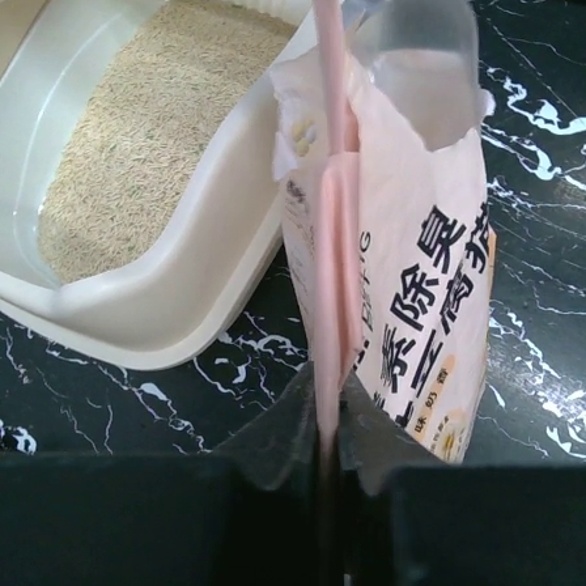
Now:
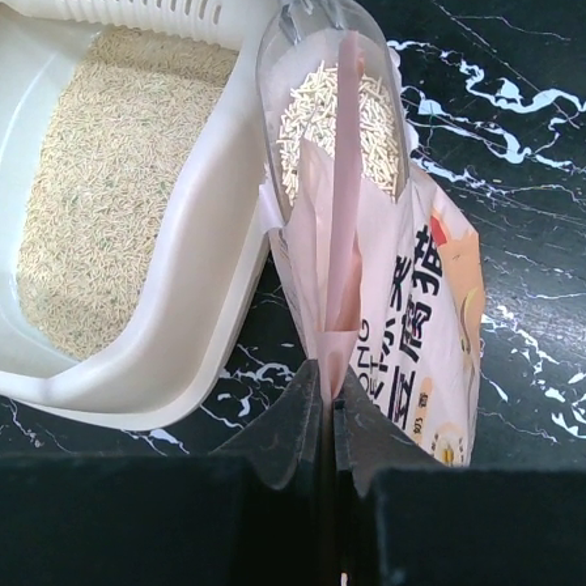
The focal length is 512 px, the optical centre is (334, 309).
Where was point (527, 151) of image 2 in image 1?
[558, 170]
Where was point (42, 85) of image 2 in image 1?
[104, 38]
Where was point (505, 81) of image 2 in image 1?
[545, 103]
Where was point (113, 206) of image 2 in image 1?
[149, 157]
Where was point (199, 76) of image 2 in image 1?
[254, 54]
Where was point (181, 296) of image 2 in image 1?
[205, 233]
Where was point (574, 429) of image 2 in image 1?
[567, 446]
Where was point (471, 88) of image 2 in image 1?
[512, 104]
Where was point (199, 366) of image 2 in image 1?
[207, 314]
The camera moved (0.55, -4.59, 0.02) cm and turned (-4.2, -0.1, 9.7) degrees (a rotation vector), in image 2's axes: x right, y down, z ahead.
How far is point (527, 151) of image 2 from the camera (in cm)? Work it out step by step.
Match in image 1: (558, 170)
Lens distortion: small
Corrected for the turn = (558, 170) rotated by (4.2, 0.1, -9.7) degrees = (534, 92)
Disparity in y = 92 − 151 = -59 px
Pixels from centre = 92 − 309 = -217 px
Depth = (focal length × move down − pixels from centre × move ahead) ÷ disparity = (512 × (-4.59) − (-217) × 0.02) ÷ (-59) = (-2350.08 − (-4.34)) ÷ (-59) = -2345.74 ÷ (-59) = 39.8 cm
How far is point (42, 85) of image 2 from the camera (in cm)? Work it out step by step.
Match in image 1: (104, 38)
Lens distortion: small
Corrected for the turn = (104, 38) rotated by (4.2, 0.1, -9.7) degrees = (49, 34)
Disparity in y = 34 − 85 = -51 px
Pixels from centre = 34 − 309 = -275 px
Depth = (focal length × move down − pixels from centre × move ahead) ÷ disparity = (512 × (-4.59) − (-275) × 0.02) ÷ (-51) = (-2350.08 − (-5.5)) ÷ (-51) = -2344.58 ÷ (-51) = 46.0 cm
